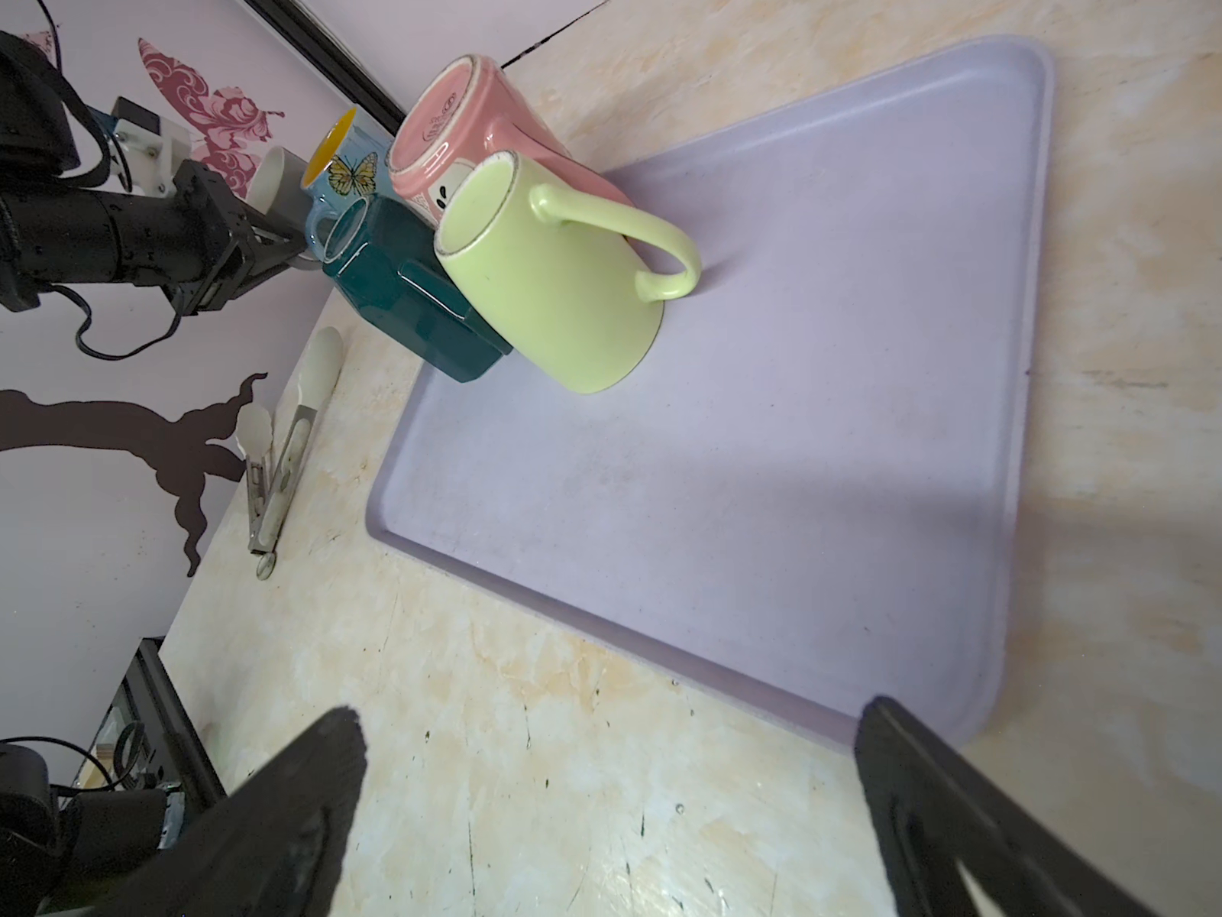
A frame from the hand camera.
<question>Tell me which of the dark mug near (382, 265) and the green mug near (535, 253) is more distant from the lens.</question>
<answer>The dark mug is more distant.</answer>
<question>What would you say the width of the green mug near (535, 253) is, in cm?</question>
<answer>7.7 cm or so.</answer>
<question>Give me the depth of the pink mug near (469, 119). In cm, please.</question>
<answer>The camera is 26.1 cm from the pink mug near (469, 119).</answer>
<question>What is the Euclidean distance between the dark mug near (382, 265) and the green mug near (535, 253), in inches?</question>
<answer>My estimate is 5.1 in.</answer>
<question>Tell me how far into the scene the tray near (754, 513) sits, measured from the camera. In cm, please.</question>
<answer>Maybe 21.4 cm.</answer>
